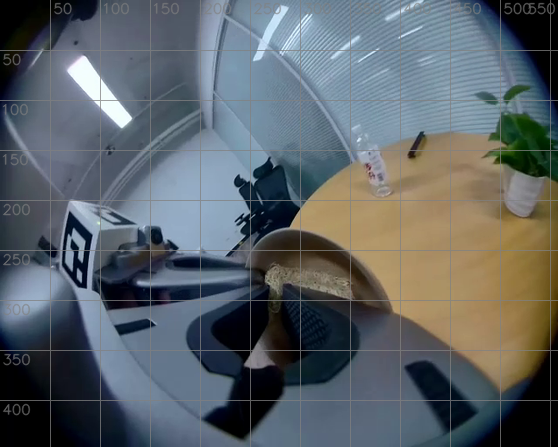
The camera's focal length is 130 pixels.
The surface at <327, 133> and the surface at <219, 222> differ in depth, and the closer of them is the surface at <327, 133>.
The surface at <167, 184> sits 2.19 meters from the camera.
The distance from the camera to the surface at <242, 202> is 2.78 meters.
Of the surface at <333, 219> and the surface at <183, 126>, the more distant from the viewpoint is the surface at <183, 126>.
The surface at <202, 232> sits 2.56 meters from the camera.
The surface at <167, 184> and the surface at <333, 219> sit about 3.13 meters from each other.
